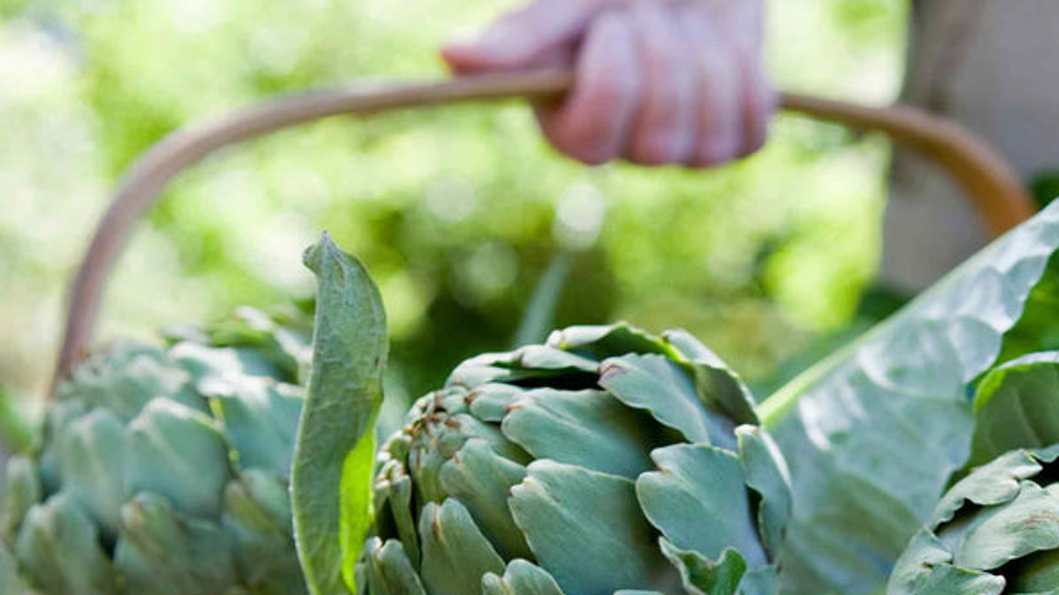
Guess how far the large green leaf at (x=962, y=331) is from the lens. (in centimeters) 67.2cm
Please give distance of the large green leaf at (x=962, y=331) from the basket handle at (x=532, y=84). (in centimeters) 23.6cm
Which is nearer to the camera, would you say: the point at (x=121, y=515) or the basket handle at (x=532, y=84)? the point at (x=121, y=515)
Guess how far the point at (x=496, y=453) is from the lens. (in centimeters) 59.7cm
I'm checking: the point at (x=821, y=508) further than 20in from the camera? yes
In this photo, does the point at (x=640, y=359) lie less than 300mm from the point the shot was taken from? no
